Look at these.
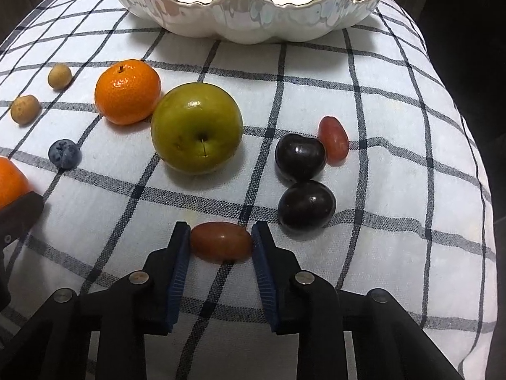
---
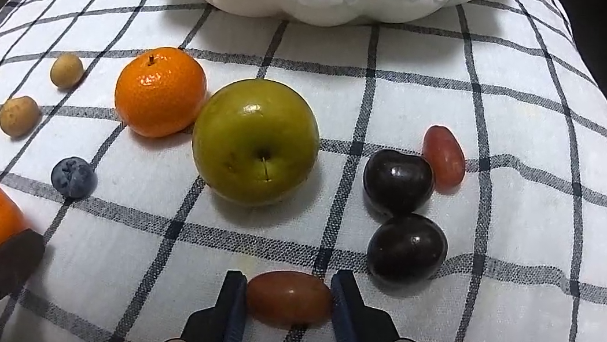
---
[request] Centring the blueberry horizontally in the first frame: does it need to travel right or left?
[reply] right
